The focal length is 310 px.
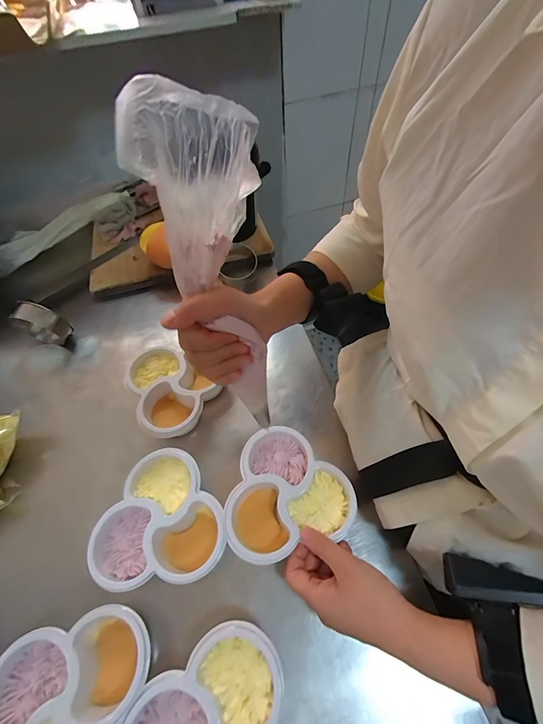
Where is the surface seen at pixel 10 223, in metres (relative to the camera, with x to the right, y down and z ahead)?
(-0.544, -0.289, 0.654)

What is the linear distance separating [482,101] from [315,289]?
0.199 meters

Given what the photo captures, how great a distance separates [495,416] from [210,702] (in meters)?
0.330

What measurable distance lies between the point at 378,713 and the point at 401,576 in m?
0.112

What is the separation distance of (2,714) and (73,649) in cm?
7.3

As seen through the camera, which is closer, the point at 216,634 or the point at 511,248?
the point at 511,248

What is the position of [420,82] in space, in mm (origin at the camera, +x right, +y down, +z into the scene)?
(95, -179, 201)

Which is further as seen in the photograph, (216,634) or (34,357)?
(34,357)

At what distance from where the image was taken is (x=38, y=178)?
70.1cm

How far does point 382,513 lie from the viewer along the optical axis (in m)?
0.330

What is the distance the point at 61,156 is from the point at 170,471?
0.763 m

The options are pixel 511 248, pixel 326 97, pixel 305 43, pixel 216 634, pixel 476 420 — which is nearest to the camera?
pixel 511 248

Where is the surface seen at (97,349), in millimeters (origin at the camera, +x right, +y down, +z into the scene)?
(-291, -21, 527)

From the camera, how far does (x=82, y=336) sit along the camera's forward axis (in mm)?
538

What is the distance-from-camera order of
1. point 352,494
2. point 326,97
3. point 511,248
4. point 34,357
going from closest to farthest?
point 511,248
point 352,494
point 34,357
point 326,97

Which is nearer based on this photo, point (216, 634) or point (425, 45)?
point (425, 45)

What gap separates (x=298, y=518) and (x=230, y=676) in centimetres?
14.4

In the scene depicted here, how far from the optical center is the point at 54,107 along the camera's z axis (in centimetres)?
62.7

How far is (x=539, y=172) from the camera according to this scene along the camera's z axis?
0.145 m

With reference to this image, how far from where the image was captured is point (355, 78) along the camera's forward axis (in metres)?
0.761

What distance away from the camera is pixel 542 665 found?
0.678 ft

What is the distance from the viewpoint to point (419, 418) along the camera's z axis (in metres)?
0.294

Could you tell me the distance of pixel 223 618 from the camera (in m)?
0.328
